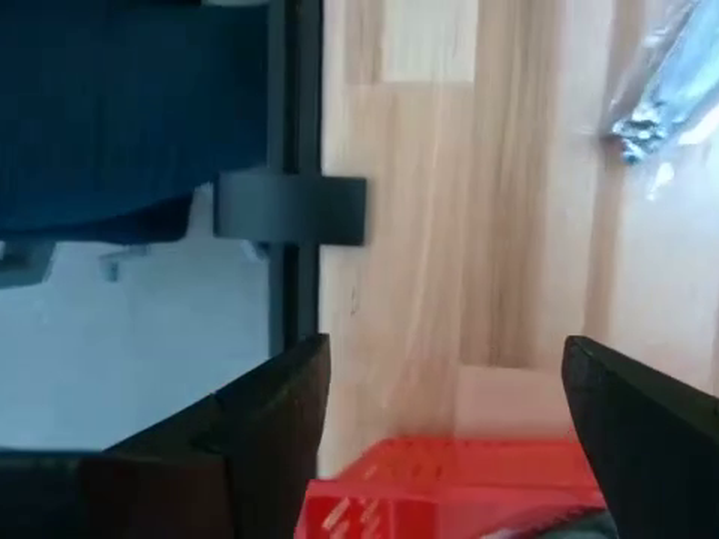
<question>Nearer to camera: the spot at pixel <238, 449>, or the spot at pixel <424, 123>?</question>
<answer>The spot at pixel <238, 449>.</answer>
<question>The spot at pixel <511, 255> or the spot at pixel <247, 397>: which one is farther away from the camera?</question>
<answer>The spot at pixel <511, 255>.</answer>
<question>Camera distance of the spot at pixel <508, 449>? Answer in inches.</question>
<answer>About 6.3 in.</answer>
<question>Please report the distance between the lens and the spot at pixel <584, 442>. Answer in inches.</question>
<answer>About 3.6 in.</answer>
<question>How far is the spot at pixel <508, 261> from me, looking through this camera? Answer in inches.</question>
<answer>About 6.5 in.</answer>
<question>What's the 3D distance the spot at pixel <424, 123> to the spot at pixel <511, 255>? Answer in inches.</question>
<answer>About 2.1 in.</answer>
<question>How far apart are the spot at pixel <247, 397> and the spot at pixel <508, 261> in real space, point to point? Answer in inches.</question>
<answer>About 4.6 in.</answer>
